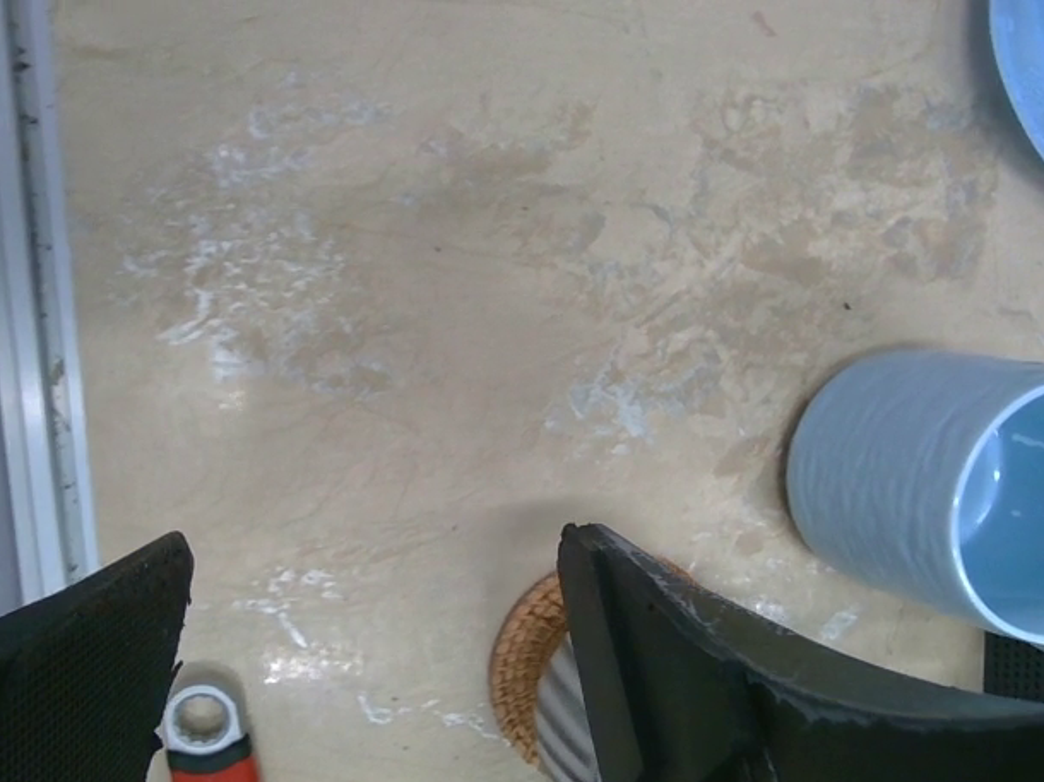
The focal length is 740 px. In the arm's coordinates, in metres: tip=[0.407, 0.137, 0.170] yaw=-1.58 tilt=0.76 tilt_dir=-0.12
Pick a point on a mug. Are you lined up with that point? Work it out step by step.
Mug: pixel (966, 454)
Going straight down, the gripper lands at: (363, 451)
Error right in the picture ≈ 0.191 m
Error up in the picture ≈ 0.008 m
Picture right, in the arm's axes = (cos(yaw), sin(yaw)) = (cos(-1.58), sin(-1.58)) = (-0.009, -1.000)
Picture up, in the arm's axes = (-sin(yaw), cos(yaw)) = (1.000, -0.009)
Move = error right × picture right + error up × picture up = 0.191 × (-0.009, -1.000) + 0.008 × (1.000, -0.009) = (0.006, -0.191) m
Target = tip + move = (0.407, 0.137) + (0.006, -0.191) = (0.413, -0.054) m
Length of the move = √(0.006² + (-0.191)²) = 0.191 m
Lined up (within 0.02 m)? 0.191 ≥ 0.02, so no
